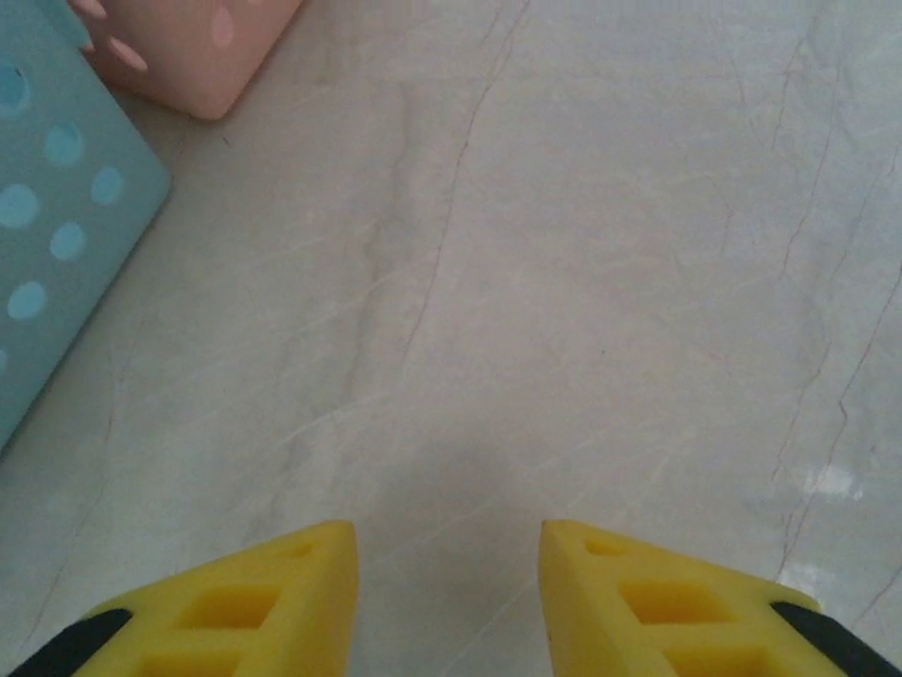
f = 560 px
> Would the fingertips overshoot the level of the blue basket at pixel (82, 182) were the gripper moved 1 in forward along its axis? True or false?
false
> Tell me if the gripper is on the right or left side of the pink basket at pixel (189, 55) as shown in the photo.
right
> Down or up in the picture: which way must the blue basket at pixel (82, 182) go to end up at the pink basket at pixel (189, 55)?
up
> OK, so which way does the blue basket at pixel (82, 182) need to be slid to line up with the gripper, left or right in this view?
right
